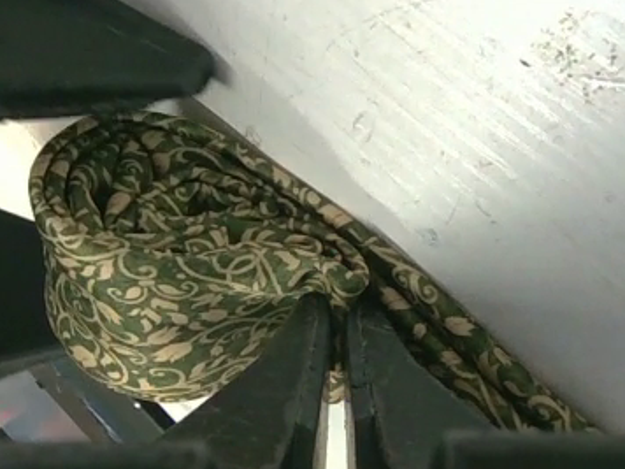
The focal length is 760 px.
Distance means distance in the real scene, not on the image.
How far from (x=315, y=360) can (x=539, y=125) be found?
0.156ft

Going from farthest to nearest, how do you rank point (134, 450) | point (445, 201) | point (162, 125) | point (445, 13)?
point (162, 125) → point (445, 201) → point (445, 13) → point (134, 450)

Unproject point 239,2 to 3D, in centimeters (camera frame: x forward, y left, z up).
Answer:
(13.0, 1.2, 3.9)

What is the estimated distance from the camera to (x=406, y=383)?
9.7cm

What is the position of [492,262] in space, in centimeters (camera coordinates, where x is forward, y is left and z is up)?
(12.1, -2.9, -0.4)

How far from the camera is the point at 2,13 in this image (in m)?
0.136

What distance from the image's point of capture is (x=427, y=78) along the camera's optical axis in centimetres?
10.8

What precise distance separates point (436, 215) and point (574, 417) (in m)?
0.041

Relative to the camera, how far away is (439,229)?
0.125m

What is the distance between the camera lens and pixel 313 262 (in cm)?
13.8

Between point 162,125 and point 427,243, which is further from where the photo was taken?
point 162,125

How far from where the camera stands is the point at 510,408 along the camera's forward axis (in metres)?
0.128

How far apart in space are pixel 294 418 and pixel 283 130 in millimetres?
67

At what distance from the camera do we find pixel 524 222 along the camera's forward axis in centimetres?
11.0

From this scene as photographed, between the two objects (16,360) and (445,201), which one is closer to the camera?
(445,201)

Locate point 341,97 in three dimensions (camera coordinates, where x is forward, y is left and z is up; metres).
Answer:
(0.124, -0.005, 0.022)

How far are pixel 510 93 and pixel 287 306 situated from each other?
0.201 feet

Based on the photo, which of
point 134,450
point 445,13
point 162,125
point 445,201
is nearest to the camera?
point 134,450

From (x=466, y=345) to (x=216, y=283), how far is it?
0.045m

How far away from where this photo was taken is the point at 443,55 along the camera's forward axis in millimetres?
104

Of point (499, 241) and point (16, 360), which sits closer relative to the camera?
point (499, 241)

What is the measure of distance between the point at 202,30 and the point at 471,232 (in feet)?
0.207

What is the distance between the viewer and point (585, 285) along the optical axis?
10.8cm
